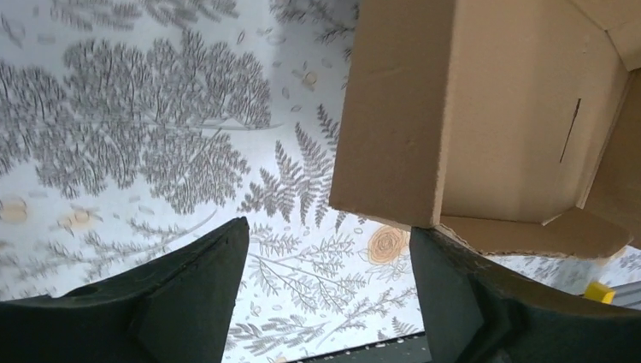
[INFO] farther target (point x=389, y=15, point x=194, y=287): point x=389, y=15
[INFO] depth at point x=385, y=351 (centimetres): 37
[INFO] farther item, point x=404, y=34 vs point x=287, y=178: point x=287, y=178
[INFO] distance camera to point x=245, y=125 (centimetres): 23
[INFO] range point x=287, y=178 to point x=245, y=125 (centimetres): 5
[INFO] depth at point x=435, y=2 (centimetres): 14
